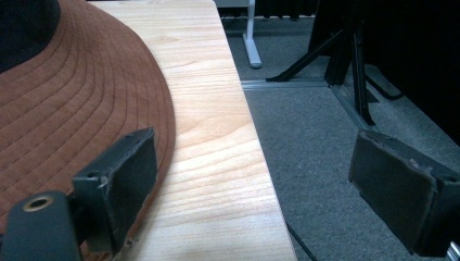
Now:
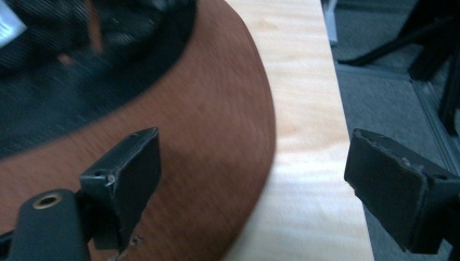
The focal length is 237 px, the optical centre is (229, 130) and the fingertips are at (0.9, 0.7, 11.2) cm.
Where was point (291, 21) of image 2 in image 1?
[190, 33]
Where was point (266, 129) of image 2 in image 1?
[163, 128]
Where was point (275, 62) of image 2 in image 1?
[175, 68]
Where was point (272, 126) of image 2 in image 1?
[171, 124]
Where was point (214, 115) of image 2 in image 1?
[88, 117]
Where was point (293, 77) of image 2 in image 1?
[196, 79]
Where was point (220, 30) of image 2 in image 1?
[106, 41]
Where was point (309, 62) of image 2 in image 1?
[212, 63]
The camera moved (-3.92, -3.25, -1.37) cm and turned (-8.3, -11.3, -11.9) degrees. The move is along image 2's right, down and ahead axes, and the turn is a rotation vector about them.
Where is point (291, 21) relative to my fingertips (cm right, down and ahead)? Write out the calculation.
Match in image 1: (190, 33)
Lens distortion: small
Corrected for the turn = (190, 33) rotated by (8.3, 11.3, 11.9) degrees = (262, -11)
Shift in y = -11 - 21 = -32 px
Pixels from centre = -11 - 130 = -141 px
Depth = (focal length · move down - pixels from centre · move ahead) / shift = (237 · (-3.25) - (-141) · (-1.37)) / (-32) = (-770.25 - 193.17) / (-32) = -963.42 / (-32) = 30.1 cm
Right of the camera = (x - centre x) · depth / focal length = (291 - 229) · 30.1 / 237 = 7.9 cm
Down from the camera = (y - centre y) · depth / focal length = (21 - 130) · 30.1 / 237 = -13.8 cm
Offset = (right, down, depth) - fingertips = (7.9, -13.8, 30.1) - (0.9, 0.7, 11.2) = (7.0, -14.5, 18.9) cm
Between the fingers? no
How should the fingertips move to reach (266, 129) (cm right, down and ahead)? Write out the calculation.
Match in image 1: (163, 128)
Lens distortion: small
Corrected for the turn = (163, 128) rotated by (8.3, 11.3, 11.9) degrees = (216, 86)
Shift in x = 216 - 266 = -50 px
Pixels from centre = 216 - 229 = -13 px
Depth = (focal length · move right - pixels from centre · move ahead) / shift = (237 · (-3.92) - (-13) · (-1.37)) / (-50) = (-929.04 - 17.81) / (-50) = -946.85 / (-50) = 18.9 cm
Right of the camera = (x - centre x) · depth / focal length = (266 - 229) · 18.9 / 237 = 3.0 cm
Down from the camera = (y - centre y) · depth / focal length = (129 - 130) · 18.9 / 237 = -0.1 cm
Offset = (right, down, depth) - fingertips = (3.0, -0.1, 18.9) - (0.9, 0.7, 11.2) = (2.1, -0.8, 7.7) cm
Between the fingers? no
